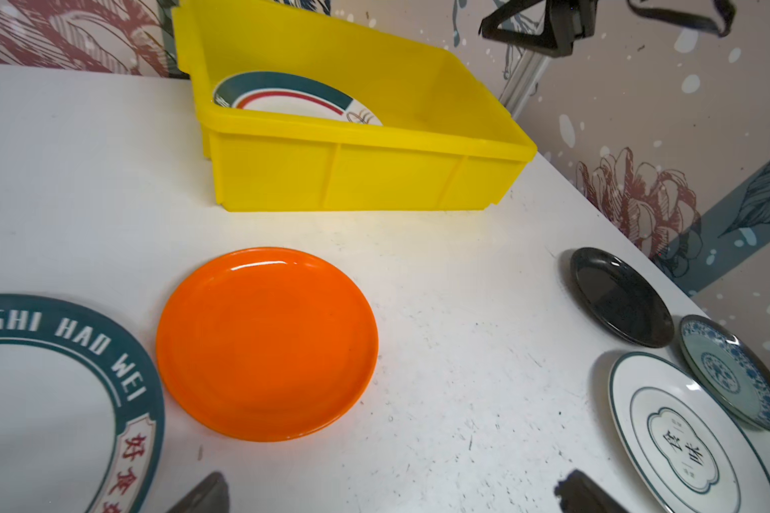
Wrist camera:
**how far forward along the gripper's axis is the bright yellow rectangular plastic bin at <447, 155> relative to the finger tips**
That'd be 32.0 cm.

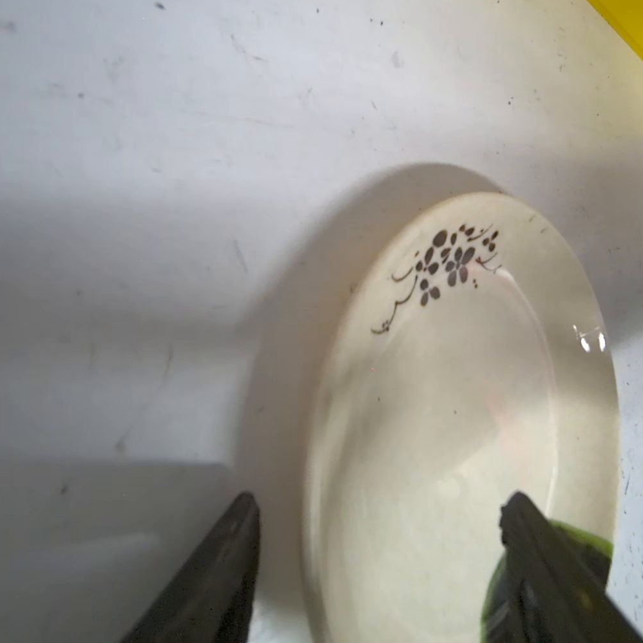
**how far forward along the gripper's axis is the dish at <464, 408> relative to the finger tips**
That'd be 4.5 cm.

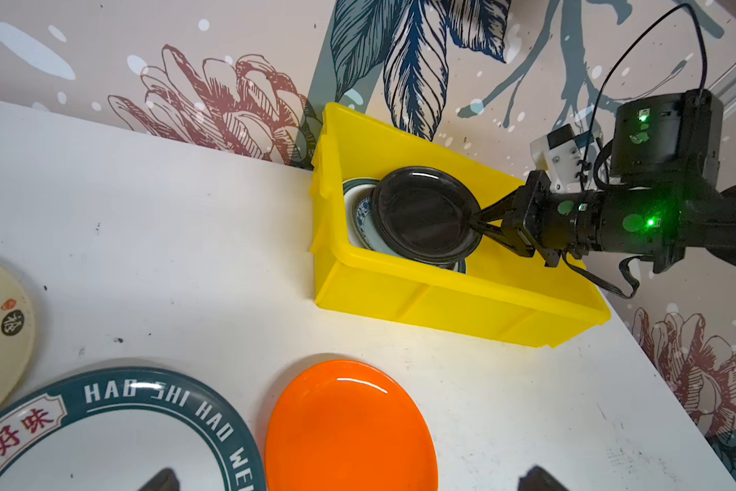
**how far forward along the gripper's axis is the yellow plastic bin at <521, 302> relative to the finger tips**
That'd be 26.0 cm.

